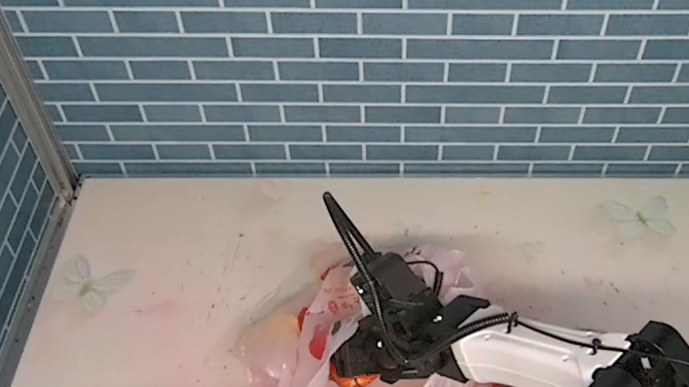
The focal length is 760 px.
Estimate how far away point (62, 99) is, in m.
1.15
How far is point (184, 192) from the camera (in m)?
1.24
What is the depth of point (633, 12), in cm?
104.2
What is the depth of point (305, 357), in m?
0.91
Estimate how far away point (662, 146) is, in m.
1.22
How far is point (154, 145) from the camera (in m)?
1.23
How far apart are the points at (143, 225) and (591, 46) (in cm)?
72.6
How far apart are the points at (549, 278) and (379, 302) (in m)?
0.40
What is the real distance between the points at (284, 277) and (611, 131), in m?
0.57
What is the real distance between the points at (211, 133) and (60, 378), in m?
0.43
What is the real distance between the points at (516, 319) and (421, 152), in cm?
59.6
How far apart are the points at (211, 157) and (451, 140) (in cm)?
39.7
